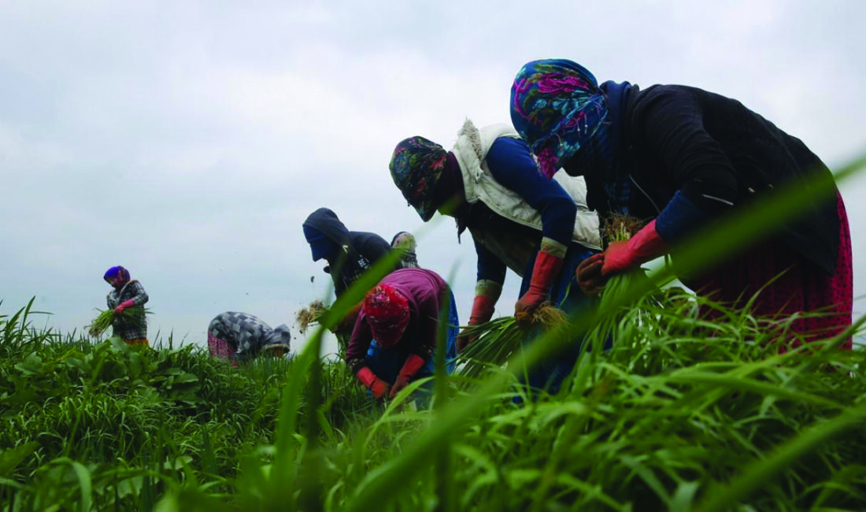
The 3D distance between the red rubber glove at (538, 286) and the worker holding plant bundle at (687, 183) comes to 86 centimetres.
The 3D distance between the bundle of rice seedlings at (616, 281) and the woman in white quilted vest at (507, 222) comes to 105 centimetres.
To fit around the bundle of rice seedlings at (616, 281), the fingers should spread 10 centimetres.
